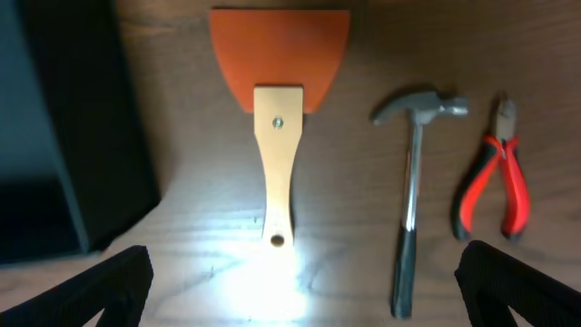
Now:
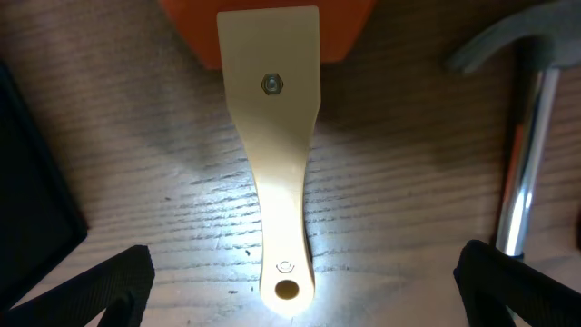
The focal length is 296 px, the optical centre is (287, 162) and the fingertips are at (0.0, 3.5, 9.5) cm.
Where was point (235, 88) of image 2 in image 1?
[259, 123]
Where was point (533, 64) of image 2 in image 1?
[412, 121]
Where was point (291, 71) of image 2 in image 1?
[288, 117]
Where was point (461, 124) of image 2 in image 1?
[380, 151]
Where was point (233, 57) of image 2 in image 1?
[261, 109]
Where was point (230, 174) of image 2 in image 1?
[250, 170]
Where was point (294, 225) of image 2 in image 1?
[285, 202]
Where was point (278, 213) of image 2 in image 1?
[276, 192]
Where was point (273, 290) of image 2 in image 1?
[269, 240]
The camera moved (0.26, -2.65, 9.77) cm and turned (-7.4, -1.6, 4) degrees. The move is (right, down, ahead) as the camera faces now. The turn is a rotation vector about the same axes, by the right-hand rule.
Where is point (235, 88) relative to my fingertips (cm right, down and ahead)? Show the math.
Same point in image 1: (259, 123)
Lens distortion: small
Corrected for the turn = (259, 123) rotated by (7.4, 1.6, -4) degrees = (263, 85)
Disparity in x = 263 - 235 = 28 px
Pixels from centre = 263 - 287 = -24 px
Depth = (focal length × move right - pixels from centre × move ahead) / disparity = (296 × 0.26 - (-24) × 9.77) / 28 = (76.96 - (-234.48)) / 28 = 311.44 / 28 = 11.1 cm
Right of the camera = (x - centre x) × depth / focal length = (235 - 287) × 11.1 / 296 = -1.9 cm
Down from the camera = (y - centre y) × depth / focal length = (88 - 162) × 11.1 / 296 = -2.8 cm
From the fingertips = (right, down, depth) - fingertips = (-1.9, -2.8, 11.1) - (0.0, 3.5, 9.5) = (-1.9, -6.3, 1.6) cm
Is that point where the fingertips would close? no
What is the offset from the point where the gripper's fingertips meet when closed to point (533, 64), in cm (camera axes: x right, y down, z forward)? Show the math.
Same point in image 1: (412, 121)
Lens distortion: small
Corrected for the turn = (412, 121) rotated by (7.4, 1.6, -4) degrees = (421, 71)
Disparity in x = 421 - 533 = -112 px
Pixels from centre = 421 - 287 = 134 px
Depth = (focal length × move right - pixels from centre × move ahead) / disparity = (296 × 0.26 - 134 × 9.77) / (-112) = (76.96 - 1309.18) / (-112) = -1232.22 / (-112) = 11.0 cm
Right of the camera ≈ 9.3 cm
Down from the camera ≈ -3.7 cm
From the fingertips = (right, down, depth) - fingertips = (9.3, -3.7, 11.0) - (0.0, 3.5, 9.5) = (9.3, -7.2, 1.5) cm
Is that point where the fingertips would close? no
